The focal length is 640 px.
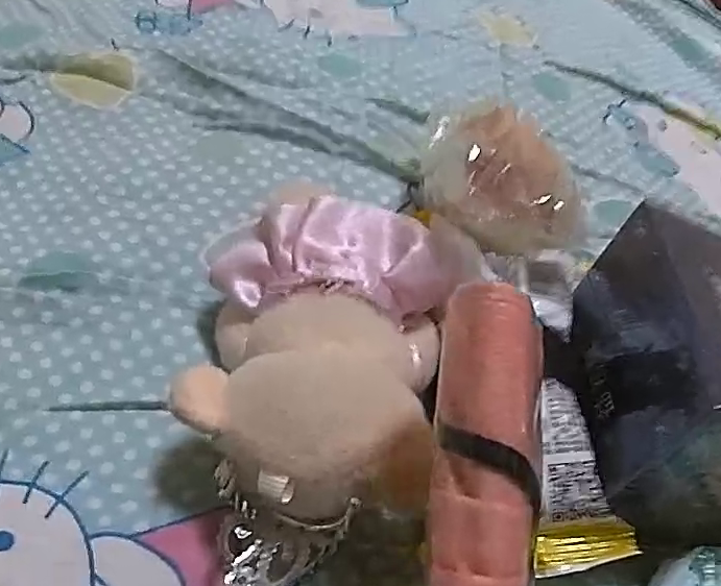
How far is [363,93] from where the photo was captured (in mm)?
248

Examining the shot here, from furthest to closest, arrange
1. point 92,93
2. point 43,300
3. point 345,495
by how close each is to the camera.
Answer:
point 92,93
point 43,300
point 345,495

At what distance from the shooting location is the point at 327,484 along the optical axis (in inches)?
4.87

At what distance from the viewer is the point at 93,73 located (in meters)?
0.227

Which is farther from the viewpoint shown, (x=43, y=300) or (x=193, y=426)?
(x=43, y=300)

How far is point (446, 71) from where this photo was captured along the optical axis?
271mm

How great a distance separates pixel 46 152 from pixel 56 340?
0.253ft

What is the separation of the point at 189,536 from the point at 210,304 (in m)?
0.067

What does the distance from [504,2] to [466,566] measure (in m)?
0.329

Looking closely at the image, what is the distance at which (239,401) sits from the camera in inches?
5.20

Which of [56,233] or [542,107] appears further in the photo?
[542,107]

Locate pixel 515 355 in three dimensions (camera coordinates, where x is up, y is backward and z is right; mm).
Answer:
(-9, -96, 24)

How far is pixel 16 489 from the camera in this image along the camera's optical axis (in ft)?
0.452

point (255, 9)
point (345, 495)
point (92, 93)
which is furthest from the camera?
point (255, 9)

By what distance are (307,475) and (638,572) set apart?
0.357ft

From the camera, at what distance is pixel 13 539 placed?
0.427 feet

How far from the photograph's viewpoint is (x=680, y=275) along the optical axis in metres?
0.150

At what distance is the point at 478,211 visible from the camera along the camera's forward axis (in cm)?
18.3

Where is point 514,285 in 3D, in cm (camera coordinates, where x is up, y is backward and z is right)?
(0.3, -18.2, 4.4)

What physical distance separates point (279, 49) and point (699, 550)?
240 mm

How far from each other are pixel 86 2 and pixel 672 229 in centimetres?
25.8

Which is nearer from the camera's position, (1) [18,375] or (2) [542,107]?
(1) [18,375]

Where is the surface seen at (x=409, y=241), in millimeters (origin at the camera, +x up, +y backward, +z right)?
(14, -177, 13)
